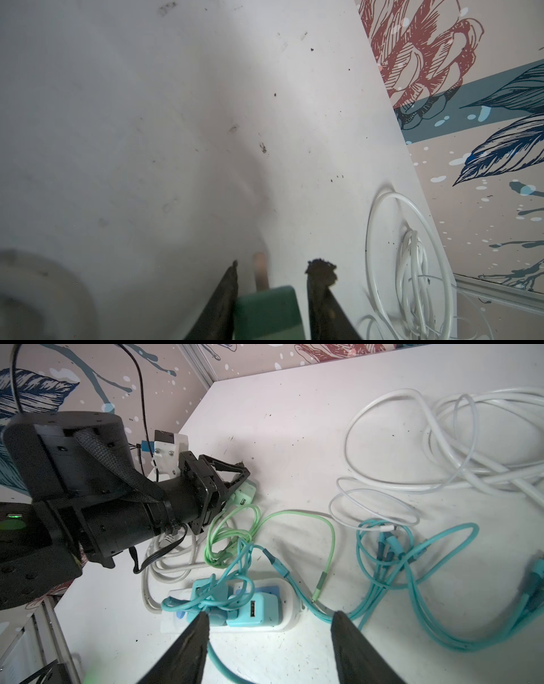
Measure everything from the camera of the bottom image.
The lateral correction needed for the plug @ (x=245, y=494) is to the left.
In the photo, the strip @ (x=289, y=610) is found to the right of the gripper.
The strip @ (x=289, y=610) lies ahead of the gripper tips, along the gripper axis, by 75 mm.
